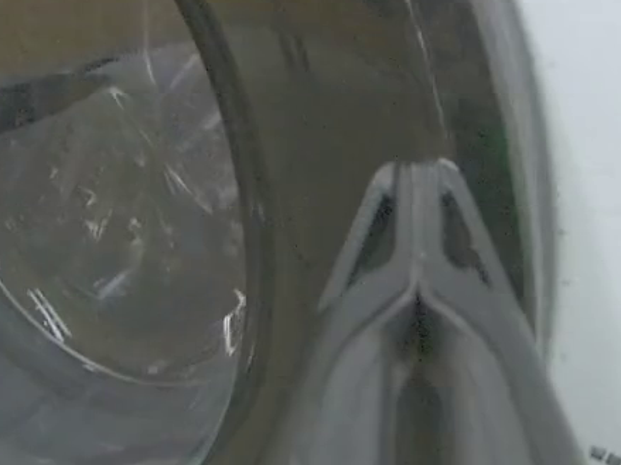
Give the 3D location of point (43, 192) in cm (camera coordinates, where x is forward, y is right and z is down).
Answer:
(33.4, -12.1, -1.9)

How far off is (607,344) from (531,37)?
92 mm

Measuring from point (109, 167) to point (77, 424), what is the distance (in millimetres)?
120

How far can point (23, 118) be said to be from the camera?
322mm

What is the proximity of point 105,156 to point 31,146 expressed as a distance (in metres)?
0.04

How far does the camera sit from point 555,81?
180 millimetres

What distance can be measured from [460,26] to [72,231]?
230mm

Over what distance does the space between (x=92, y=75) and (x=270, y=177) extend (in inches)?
5.22

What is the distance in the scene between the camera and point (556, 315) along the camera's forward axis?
20.2 centimetres

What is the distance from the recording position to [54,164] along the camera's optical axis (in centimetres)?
32.4

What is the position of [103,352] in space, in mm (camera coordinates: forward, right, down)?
(345, -95, 54)

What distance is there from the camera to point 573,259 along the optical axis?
0.636ft

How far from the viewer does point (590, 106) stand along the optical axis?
178 mm

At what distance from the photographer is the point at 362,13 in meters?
0.17

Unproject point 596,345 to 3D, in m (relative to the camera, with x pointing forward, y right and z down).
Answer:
(0.199, 0.083, 0.033)

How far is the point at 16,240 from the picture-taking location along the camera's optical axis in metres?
0.35

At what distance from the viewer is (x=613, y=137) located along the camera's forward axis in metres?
0.18
